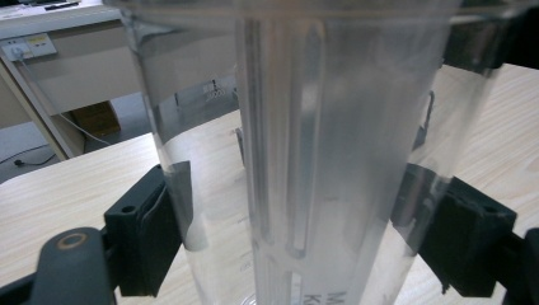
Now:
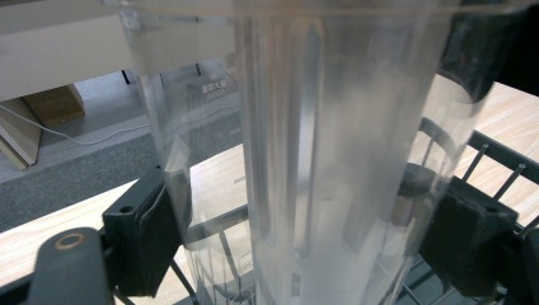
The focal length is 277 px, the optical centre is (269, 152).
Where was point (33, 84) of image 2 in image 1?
[87, 98]
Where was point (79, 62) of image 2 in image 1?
[125, 79]
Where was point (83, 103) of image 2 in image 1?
[118, 120]
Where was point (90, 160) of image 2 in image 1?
hidden
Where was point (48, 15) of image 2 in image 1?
[106, 41]
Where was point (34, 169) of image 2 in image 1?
hidden
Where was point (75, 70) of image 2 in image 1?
[121, 86]
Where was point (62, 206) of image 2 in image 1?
hidden
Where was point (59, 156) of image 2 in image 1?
hidden
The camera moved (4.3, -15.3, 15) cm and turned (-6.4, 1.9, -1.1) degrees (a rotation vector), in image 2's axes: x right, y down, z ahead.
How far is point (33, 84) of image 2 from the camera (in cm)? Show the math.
In image 1: (87, 98)
Lens distortion: small
Corrected for the turn = (87, 98) rotated by (6.4, -1.9, 1.1) degrees = (69, 60)
Disparity in x = 69 - 33 = 36 px
Pixels from centre = 69 - 269 = -200 px
Depth = (focal length * move right - pixels from centre * move ahead) / disparity = (277 * 4.3 - (-200) * 15) / 36 = (1191.1 - (-3000)) / 36 = 4191.1 / 36 = 116.4 cm
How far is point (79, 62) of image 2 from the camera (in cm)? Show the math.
In image 1: (125, 79)
Lens distortion: small
Corrected for the turn = (125, 79) rotated by (6.4, -1.9, 1.1) degrees = (109, 40)
Disparity in x = 109 - 79 = 30 px
Pixels from centre = 109 - 269 = -160 px
Depth = (focal length * move right - pixels from centre * move ahead) / disparity = (277 * 4.3 - (-160) * 15) / 30 = (1191.1 - (-2400)) / 30 = 3591.1 / 30 = 119.7 cm
